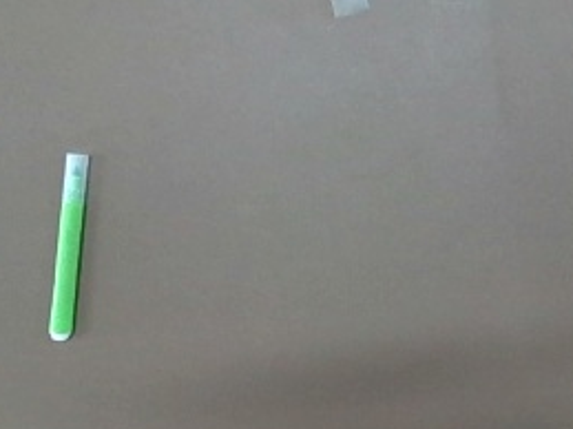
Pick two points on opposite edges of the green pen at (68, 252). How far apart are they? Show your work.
True span ~ 13.3 cm
Opposite edges: (59, 340), (79, 153)
Span in the image = sqrt((79 - 59)**2 + (340 - 153)**2) = 188 px
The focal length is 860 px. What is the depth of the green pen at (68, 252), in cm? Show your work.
Distance from the camera = focal length * true span / span in the image = 860 * 13.3 / 188 = 60.8 cm
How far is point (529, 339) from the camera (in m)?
0.584
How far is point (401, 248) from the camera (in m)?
0.587
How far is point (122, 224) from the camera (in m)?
0.600
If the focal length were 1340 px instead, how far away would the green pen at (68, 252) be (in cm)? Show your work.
Distance from the camera = focal length * true span / span in the image = 1340 * 13.3 / 188 = 94.8 cm
